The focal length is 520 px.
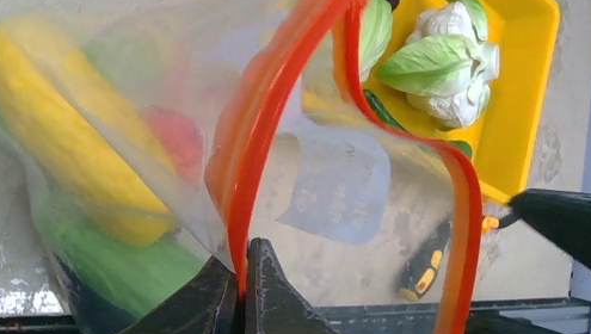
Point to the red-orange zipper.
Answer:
(278,84)

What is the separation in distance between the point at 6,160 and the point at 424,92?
333 mm

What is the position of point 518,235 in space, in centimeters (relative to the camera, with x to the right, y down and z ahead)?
(29.6, 9.1, 69.6)

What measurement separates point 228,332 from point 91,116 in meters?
0.162

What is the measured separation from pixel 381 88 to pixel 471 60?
0.277 ft

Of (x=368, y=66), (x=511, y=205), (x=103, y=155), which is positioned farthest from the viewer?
(x=368, y=66)

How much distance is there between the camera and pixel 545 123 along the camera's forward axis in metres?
0.721

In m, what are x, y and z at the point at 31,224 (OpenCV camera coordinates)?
(-0.170, 0.037, 0.325)

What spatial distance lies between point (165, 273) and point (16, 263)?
5.24 inches

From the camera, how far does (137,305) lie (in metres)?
0.253

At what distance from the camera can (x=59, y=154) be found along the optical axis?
0.719 ft

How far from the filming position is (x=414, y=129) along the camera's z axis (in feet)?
1.709

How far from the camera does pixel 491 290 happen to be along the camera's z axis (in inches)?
26.10

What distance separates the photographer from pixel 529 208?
18.5cm

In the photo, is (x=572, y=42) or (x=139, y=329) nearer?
(x=139, y=329)

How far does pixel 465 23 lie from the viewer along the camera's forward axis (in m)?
0.469

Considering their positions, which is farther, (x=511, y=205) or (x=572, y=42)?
(x=572, y=42)

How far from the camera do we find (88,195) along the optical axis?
0.225m
